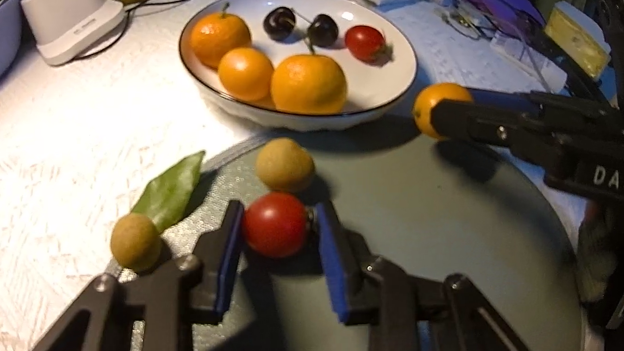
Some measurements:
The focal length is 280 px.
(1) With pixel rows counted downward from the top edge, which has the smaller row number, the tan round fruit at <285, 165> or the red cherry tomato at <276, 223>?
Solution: The tan round fruit.
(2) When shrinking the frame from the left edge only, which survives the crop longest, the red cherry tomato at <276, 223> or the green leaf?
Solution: The red cherry tomato.
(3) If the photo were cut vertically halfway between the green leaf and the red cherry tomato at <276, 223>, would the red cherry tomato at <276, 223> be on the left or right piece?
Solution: Right.
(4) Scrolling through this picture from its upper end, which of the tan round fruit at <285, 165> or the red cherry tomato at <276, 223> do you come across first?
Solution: The tan round fruit.
